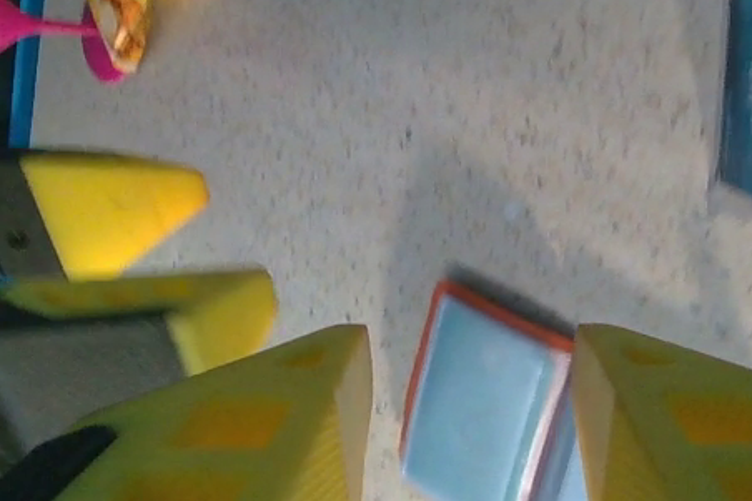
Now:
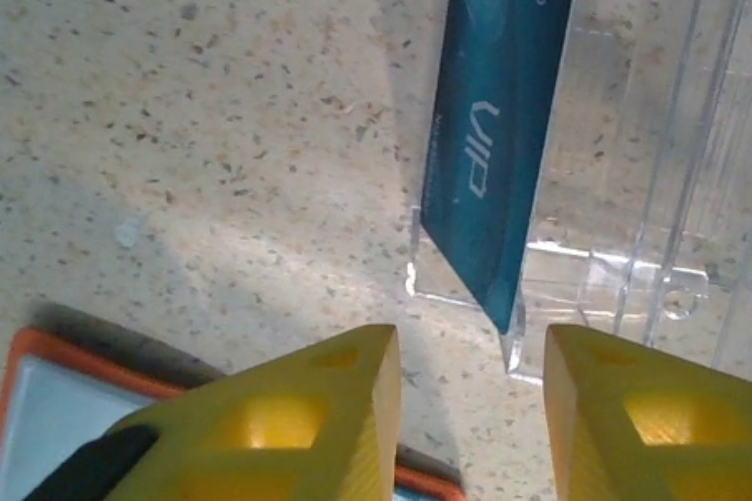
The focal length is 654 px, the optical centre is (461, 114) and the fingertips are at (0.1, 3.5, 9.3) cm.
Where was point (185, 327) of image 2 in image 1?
[546, 285]
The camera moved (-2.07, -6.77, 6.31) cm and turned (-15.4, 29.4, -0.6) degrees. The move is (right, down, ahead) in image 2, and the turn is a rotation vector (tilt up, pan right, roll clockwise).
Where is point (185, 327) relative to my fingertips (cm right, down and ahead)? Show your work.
Same point in image 1: (546, 285)
Lens distortion: small
Corrected for the turn = (546, 285) rotated by (15.4, -29.4, 0.6) degrees = (197, 106)
Shift in y = 106 − 327 = -221 px
Pixels from centre = 106 − 114 = -8 px
Depth = (focal length × move down − pixels from centre × move ahead) ÷ shift = (654 × (-6.77) − (-8) × 6.31) ÷ (-221) = (-4427.58 − (-50.48)) ÷ (-221) = -4377.1 ÷ (-221) = 19.8 cm
Right of the camera = (x − centre x) × depth ÷ focal length = (185 − 461) × 19.8 ÷ 654 = -8.4 cm
Down from the camera = (y − centre y) × depth ÷ focal length = (327 − 114) × 19.8 ÷ 654 = 6.4 cm
From the fingertips = (right, down, depth) − fingertips = (-8.4, 6.4, 19.8) − (0.1, 3.5, 9.3) = (-8.5, 2.9, 10.5) cm
Would the fingertips close on that exact spot? no
